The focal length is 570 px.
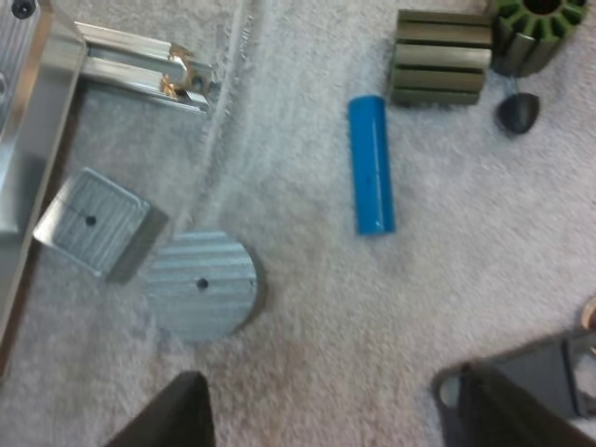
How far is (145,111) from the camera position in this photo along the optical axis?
0.291 metres

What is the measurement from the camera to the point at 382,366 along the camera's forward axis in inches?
10.50

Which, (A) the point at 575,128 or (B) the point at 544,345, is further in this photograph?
(A) the point at 575,128

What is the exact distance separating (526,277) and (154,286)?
0.171 m

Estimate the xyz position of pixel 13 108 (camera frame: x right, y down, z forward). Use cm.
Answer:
(-12.2, -5.2, 23.6)

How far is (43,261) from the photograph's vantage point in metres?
0.285

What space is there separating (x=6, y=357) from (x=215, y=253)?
4.83 inches

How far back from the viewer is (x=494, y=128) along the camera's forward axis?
276mm

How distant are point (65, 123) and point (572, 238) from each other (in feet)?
0.840

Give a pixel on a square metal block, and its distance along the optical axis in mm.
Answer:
(92,233), 255 mm

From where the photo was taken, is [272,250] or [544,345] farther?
[272,250]

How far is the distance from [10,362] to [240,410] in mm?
116

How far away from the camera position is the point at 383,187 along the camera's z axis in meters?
0.261

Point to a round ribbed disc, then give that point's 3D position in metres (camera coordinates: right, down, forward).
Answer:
[200,284], at (-0.048, 0.022, 0.248)

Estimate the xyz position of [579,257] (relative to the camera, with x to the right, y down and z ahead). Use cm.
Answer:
(12.6, 1.1, 26.6)

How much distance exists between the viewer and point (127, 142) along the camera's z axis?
290 millimetres

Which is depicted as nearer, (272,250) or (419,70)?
(419,70)

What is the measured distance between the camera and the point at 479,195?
10.76 inches

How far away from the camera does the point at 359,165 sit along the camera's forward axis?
26.5 centimetres
